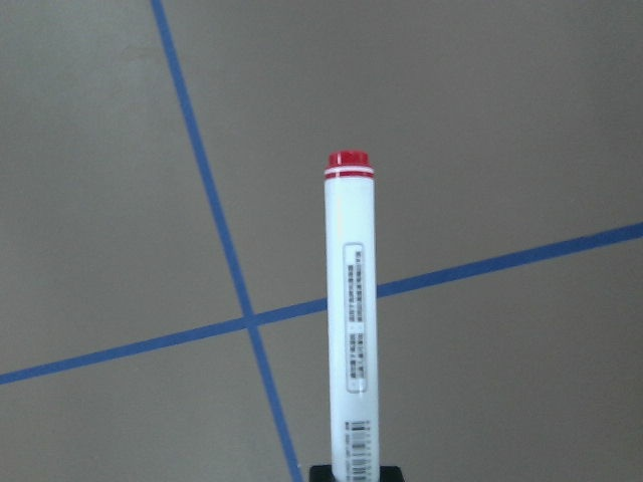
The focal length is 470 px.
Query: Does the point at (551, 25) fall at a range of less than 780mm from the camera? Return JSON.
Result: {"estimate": true}
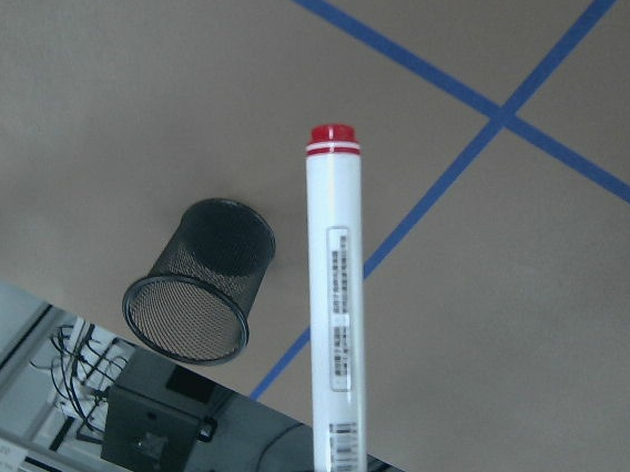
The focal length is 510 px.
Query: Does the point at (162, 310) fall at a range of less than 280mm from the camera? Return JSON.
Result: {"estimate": false}
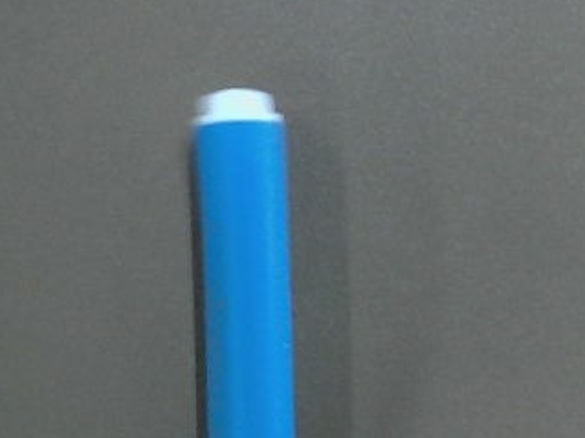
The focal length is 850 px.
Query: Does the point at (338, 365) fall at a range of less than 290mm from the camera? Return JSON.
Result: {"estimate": true}
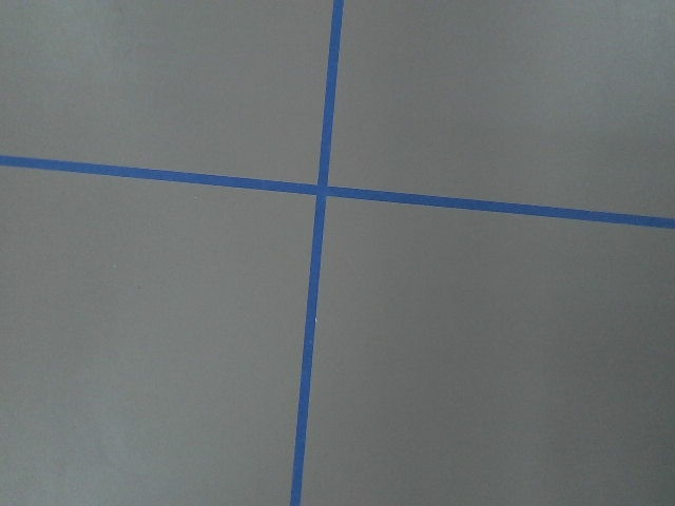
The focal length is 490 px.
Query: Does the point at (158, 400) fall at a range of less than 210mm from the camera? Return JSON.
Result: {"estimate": false}
